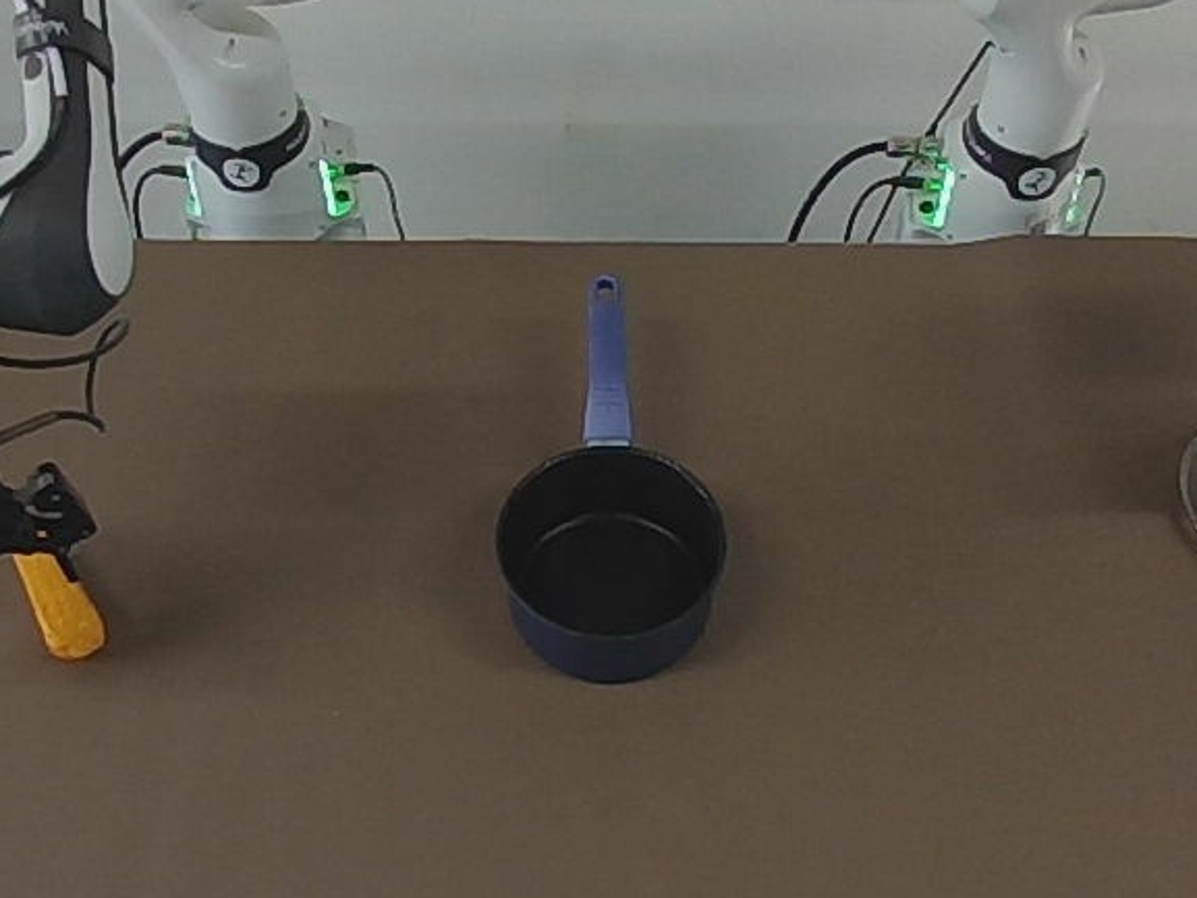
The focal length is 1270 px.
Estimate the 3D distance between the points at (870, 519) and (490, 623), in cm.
32.5
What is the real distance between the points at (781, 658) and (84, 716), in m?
0.523
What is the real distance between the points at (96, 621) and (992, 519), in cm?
71.5
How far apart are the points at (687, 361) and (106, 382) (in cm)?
51.9
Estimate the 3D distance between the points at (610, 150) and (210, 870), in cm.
136.2
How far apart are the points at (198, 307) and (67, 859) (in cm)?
52.2
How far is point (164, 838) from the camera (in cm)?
88.6
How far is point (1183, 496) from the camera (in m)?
1.064
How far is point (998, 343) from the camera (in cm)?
117.3
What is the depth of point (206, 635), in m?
0.985
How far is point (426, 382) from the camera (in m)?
1.136
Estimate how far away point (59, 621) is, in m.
0.947
